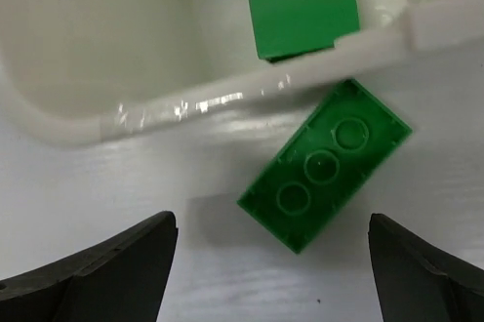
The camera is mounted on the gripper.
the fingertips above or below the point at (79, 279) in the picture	Above.
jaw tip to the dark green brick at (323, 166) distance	0.031 m.
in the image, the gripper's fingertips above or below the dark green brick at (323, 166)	Below.
